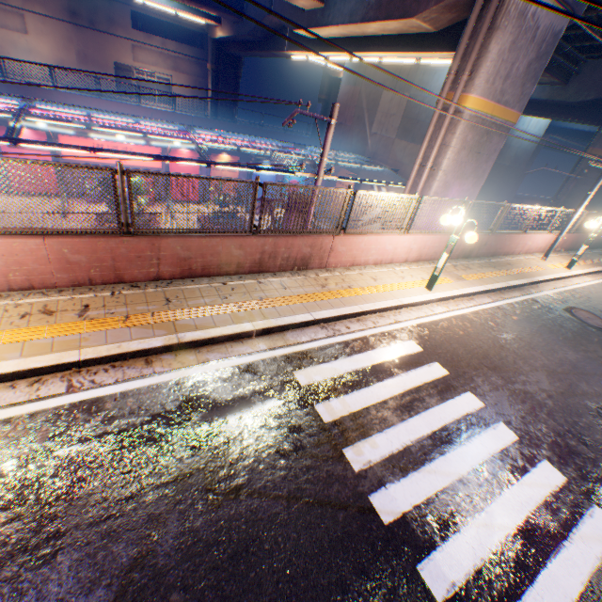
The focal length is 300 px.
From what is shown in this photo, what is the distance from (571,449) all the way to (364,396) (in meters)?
3.71

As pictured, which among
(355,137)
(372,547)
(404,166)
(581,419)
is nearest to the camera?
(372,547)

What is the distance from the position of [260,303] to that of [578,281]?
14.9m

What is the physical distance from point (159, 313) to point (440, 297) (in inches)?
290

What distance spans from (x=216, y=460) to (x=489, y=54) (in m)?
12.9

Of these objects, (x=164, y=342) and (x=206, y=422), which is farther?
(x=164, y=342)

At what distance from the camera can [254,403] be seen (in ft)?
15.3

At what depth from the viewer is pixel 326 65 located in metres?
32.3

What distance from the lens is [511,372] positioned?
6.75 meters

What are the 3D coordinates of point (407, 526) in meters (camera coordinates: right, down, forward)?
(1.30, 2.75, 3.67)

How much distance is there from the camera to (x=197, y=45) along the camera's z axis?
38406 mm

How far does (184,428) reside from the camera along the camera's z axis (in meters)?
4.11

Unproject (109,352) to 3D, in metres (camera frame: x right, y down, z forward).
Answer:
(-2.95, 0.79, 4.64)

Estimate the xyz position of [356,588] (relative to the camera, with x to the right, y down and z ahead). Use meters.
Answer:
(0.56, 2.95, 3.09)

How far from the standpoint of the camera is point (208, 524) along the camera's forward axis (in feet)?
10.8

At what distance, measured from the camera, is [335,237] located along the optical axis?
8.09 metres

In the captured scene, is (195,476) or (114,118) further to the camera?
(114,118)

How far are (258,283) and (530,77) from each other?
11.9m

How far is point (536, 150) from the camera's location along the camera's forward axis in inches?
1296

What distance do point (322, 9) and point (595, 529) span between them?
66.9 feet

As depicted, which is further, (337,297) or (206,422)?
(337,297)

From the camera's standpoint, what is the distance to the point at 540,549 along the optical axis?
377 cm

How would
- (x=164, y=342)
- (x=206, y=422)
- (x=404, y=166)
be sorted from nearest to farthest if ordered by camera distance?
(x=206, y=422) → (x=164, y=342) → (x=404, y=166)
